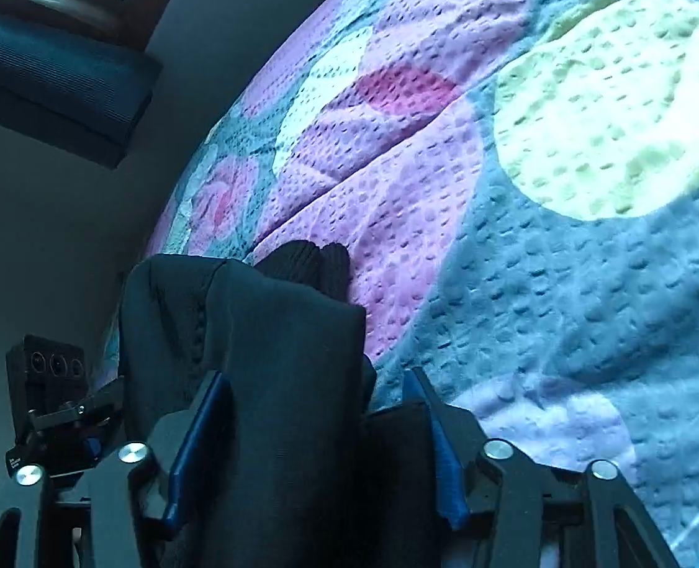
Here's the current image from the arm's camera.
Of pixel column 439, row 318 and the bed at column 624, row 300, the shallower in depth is the bed at column 624, row 300.
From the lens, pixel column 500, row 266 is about 124 mm away.
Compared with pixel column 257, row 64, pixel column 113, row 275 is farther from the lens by 669 mm.
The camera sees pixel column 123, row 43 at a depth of 544 mm.
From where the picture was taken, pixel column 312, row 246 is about 199 mm away.
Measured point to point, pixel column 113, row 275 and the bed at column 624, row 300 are 1498 mm apart.
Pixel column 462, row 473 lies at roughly 76 mm from the camera.
